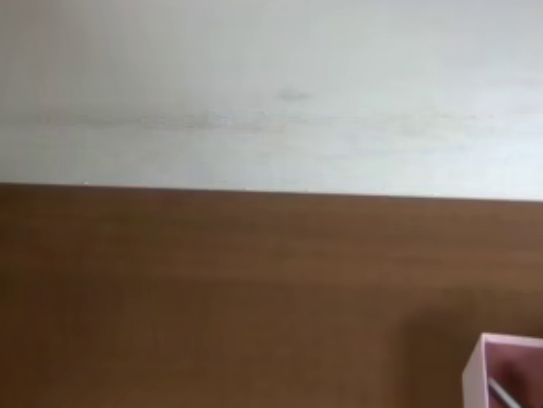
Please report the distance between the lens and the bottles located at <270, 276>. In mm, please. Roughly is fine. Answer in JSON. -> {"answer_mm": null}
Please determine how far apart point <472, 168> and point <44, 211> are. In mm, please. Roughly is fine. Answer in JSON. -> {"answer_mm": 596}
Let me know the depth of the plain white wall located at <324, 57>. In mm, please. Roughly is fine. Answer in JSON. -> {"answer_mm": 698}
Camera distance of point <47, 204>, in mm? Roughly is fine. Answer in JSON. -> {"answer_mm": 878}
